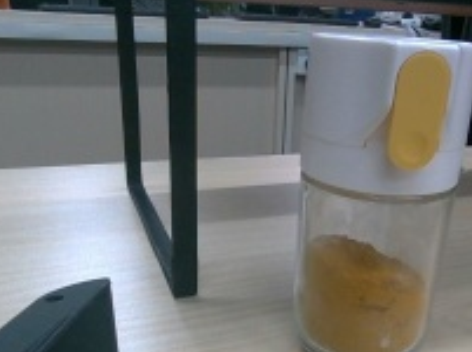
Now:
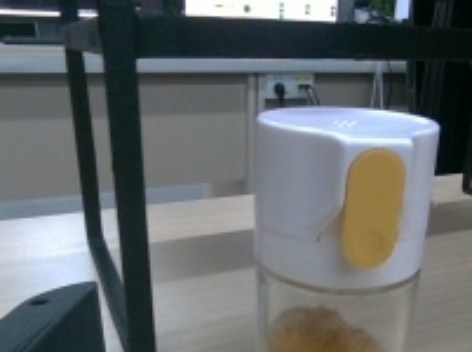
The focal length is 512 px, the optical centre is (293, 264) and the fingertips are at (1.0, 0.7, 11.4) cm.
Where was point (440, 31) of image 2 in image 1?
out of view
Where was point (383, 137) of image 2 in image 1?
[433, 43]
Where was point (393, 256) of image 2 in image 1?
[433, 165]
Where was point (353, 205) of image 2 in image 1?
[400, 107]
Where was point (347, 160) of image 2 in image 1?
[398, 62]
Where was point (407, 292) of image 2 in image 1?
[443, 206]
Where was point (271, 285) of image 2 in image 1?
[314, 194]
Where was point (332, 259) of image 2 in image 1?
[377, 164]
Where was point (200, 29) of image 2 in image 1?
out of view
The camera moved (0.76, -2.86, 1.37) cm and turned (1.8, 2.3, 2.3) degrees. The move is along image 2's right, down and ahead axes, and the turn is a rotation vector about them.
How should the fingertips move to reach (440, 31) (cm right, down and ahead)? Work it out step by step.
Same point in image 1: out of view, so can't triangulate
Depth by eye: about 26.8 cm
Right of the camera = (x - centre x) * depth / focal length = (440 - 293) * 26.8 / 512 = 7.7 cm
Down from the camera = (y - centre y) * depth / focal length = (31 - 264) * 26.8 / 512 = -12.2 cm
Offset = (right, down, depth) - fingertips = (7.7, -12.2, 26.8) - (1.0, 0.7, 11.4) = (6.7, -12.9, 15.4) cm
Between the fingers? no
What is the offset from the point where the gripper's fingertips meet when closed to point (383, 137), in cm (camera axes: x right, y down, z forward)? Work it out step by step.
Same point in image 1: (433, 43)
Lens distortion: small
With the camera's turn undone = (433, 43) rotated by (-1.8, -2.3, -2.3) degrees = (401, 59)
Disparity in y = 59 - 137 = -78 px
Pixels from centre = 59 - 264 = -205 px
Depth = (focal length * move down - pixels from centre * move ahead) / disparity = (512 * (-2.86) - (-205) * 1.37) / (-78) = (-1464.32 - (-280.85)) / (-78) = -1183.47 / (-78) = 15.2 cm
Right of the camera = (x - centre x) * depth / focal length = (383 - 293) * 15.2 / 512 = 2.7 cm
Down from the camera = (y - centre y) * depth / focal length = (137 - 264) * 15.2 / 512 = -3.8 cm
Offset = (right, down, depth) - fingertips = (2.7, -3.8, 15.2) - (1.0, 0.7, 11.4) = (1.7, -4.5, 3.8) cm
Between the fingers? no
